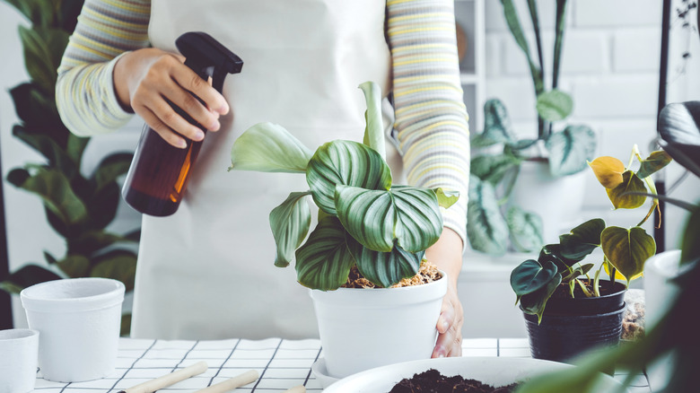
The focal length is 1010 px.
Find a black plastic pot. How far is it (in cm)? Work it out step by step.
Position in the image: (576, 326)
Edges: (529, 344), (624, 308)
Size in the image = √((624 - 529)² + (344 - 308)²) = 102 px
Real size ≈ 9.6 cm
Depth = focal length · real size / size in the image = 1010 · 9.6 / 102 = 95.1 cm
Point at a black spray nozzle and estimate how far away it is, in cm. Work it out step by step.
Position in the image: (208, 57)
Edges: (178, 37), (237, 73)
Size in the image = √((237 - 178)² + (73 - 37)²) = 69 px
Real size ≈ 8.5 cm
Depth = focal length · real size / size in the image = 1010 · 8.5 / 69 = 124.4 cm
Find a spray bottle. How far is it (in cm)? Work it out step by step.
Position in the image: (165, 159)
Edges: (144, 213), (215, 40)
Size in the image = √((215 - 144)² + (213 - 40)²) = 187 px
Real size ≈ 23.8 cm
Depth = focal length · real size / size in the image = 1010 · 23.8 / 187 = 128.5 cm
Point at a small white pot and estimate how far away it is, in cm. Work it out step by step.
Position in the image: (377, 326)
Edges: (321, 338), (438, 311)
Size in the image = √((438 - 321)² + (338 - 311)²) = 120 px
Real size ≈ 11.3 cm
Depth = focal length · real size / size in the image = 1010 · 11.3 / 120 = 95.1 cm
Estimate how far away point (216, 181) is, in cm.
138.5
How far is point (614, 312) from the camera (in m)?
0.967
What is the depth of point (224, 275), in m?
1.392
